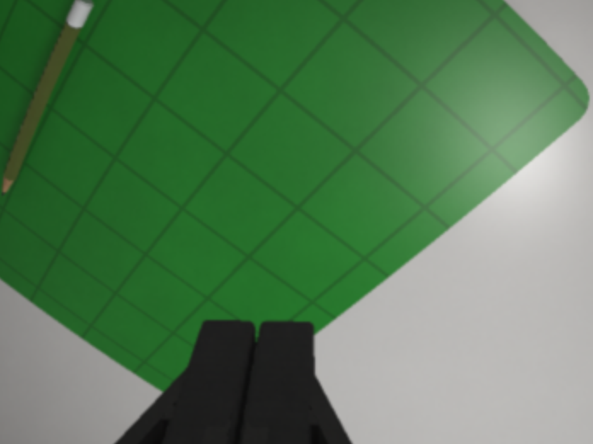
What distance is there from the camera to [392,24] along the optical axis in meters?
0.237

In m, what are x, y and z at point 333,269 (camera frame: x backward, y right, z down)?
(-0.318, 0.020, 0.026)

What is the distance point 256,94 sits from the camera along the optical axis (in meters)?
0.268

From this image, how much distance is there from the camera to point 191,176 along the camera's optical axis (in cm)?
30.1

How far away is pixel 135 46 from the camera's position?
0.872ft

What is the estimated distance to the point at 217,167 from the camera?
0.295 m

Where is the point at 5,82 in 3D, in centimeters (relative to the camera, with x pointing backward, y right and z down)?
(-29.1, -15.8, -7.5)

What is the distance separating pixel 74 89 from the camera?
0.285 meters

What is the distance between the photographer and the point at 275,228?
310mm

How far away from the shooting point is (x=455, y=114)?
0.835 feet
